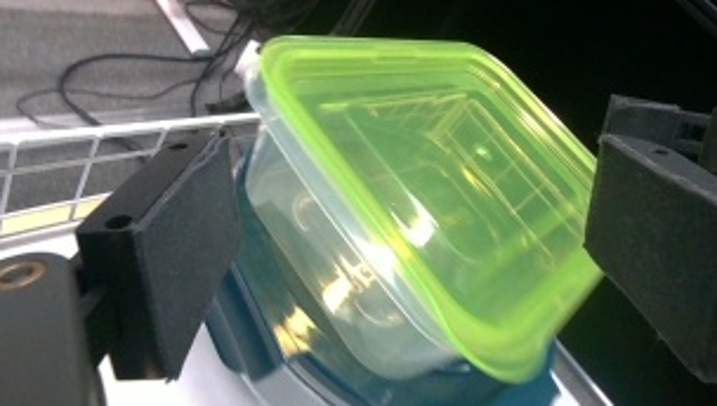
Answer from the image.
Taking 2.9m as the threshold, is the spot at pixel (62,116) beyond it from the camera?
No.
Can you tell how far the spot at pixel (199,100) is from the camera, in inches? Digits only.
62.9
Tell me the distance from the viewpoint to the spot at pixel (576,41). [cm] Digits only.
119.0
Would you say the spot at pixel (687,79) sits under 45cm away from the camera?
No.
